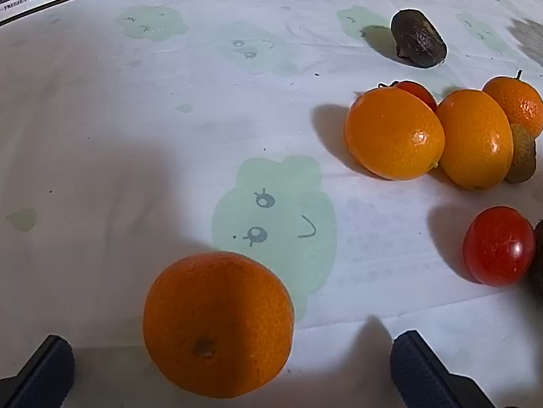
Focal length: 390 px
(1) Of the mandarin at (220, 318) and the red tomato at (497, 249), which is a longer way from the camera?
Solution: the red tomato
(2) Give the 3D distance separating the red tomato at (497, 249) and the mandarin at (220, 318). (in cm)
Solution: approx. 9.9cm
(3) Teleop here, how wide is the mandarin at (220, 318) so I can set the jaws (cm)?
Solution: approx. 3.7cm
